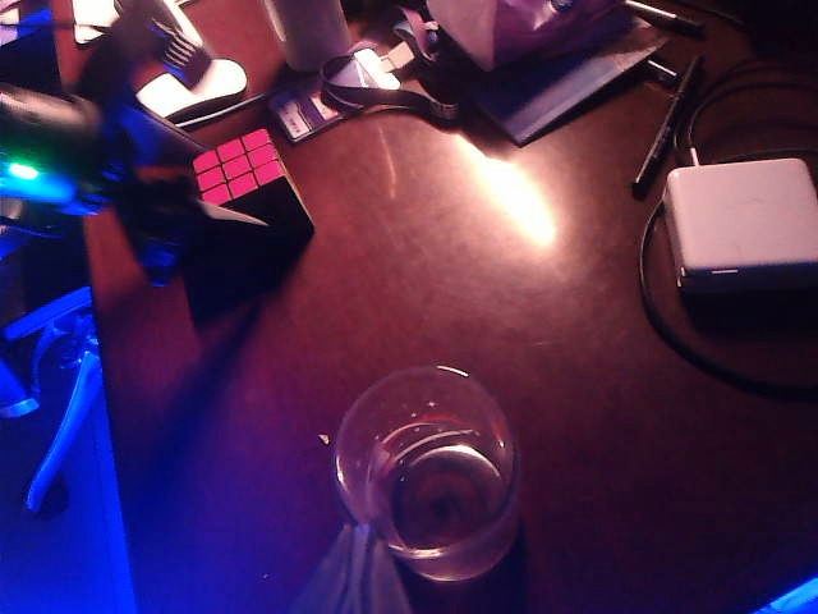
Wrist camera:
Robot, how far are your fingertips from the cup at column 427, row 459 (centimeters)? Reply in plain English.
approx 22.7 cm
how far do the fingers have to go forward to get to the white power adapter
Use centimeters. Reply in plain English.
Around 25.6 cm to go.
You're trying to reach the white power adapter. Move left or right? Reply in plain English.
Pretty sure it's right.
